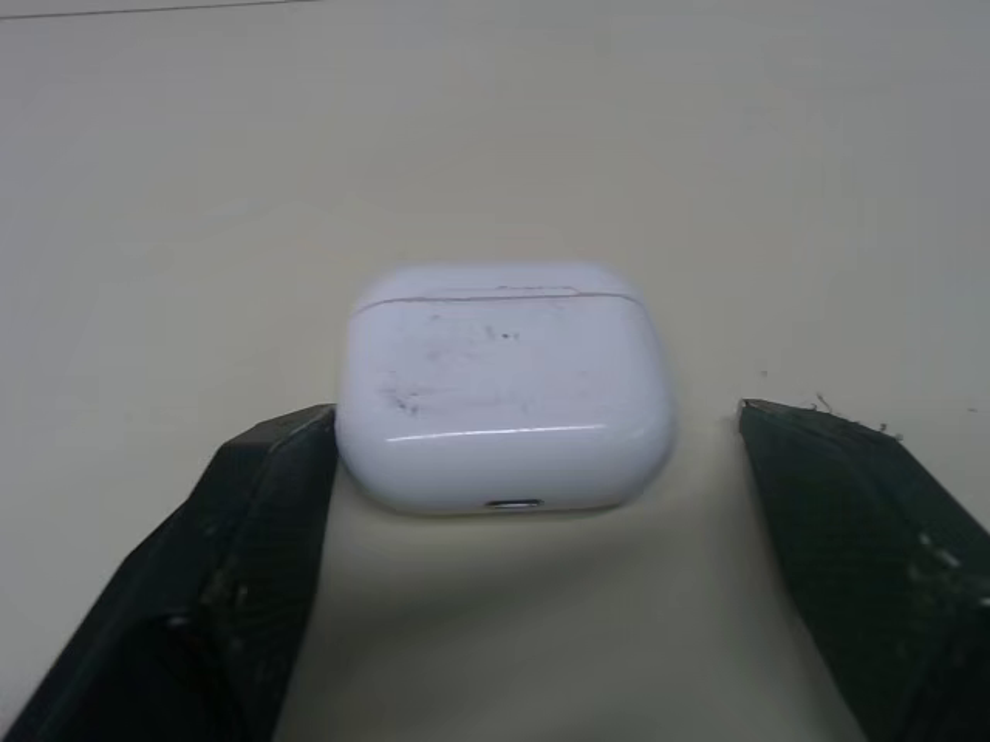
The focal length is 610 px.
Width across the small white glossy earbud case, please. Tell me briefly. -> Just about 4.9 cm.
